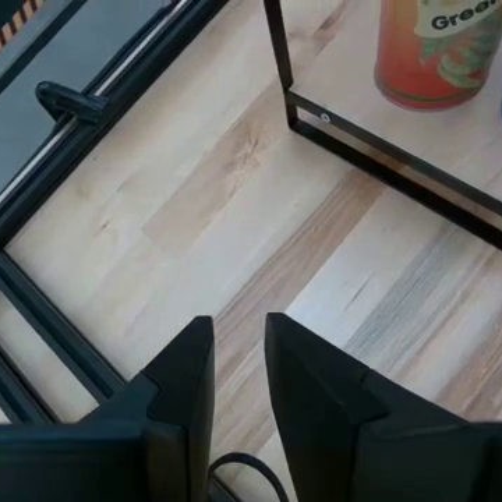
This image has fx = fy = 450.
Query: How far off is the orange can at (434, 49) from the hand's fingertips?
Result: 21.2 cm
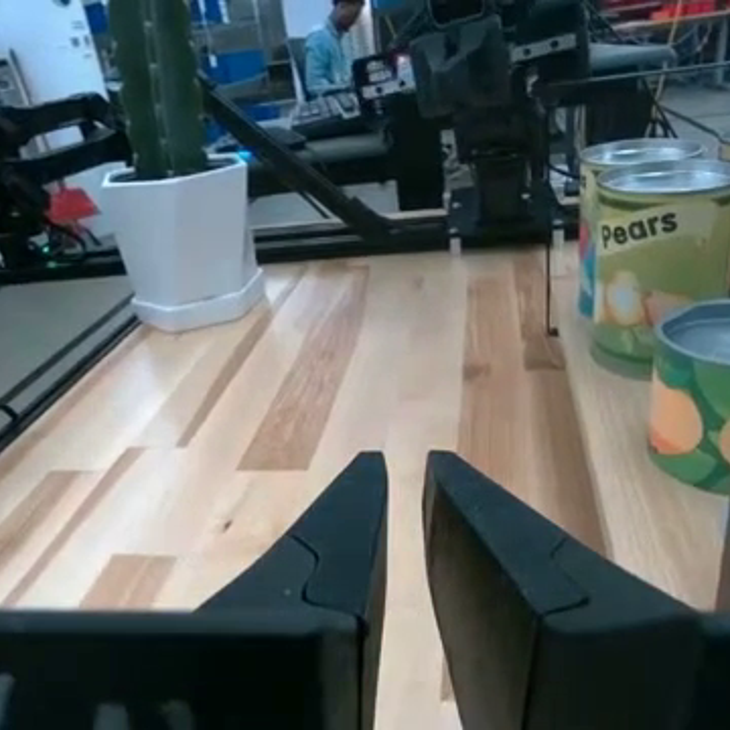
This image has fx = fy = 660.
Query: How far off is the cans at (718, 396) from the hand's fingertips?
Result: 19.3 cm
